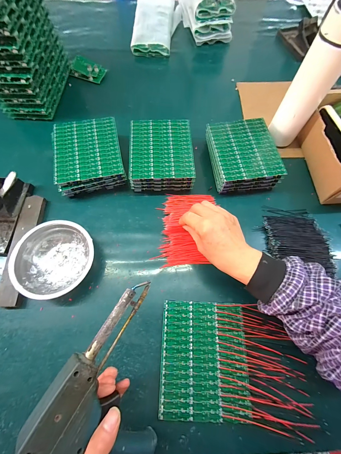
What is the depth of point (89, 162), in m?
0.388
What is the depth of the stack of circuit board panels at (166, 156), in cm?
42.5
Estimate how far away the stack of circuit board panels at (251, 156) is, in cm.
42.8
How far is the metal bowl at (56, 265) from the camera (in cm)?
34.1
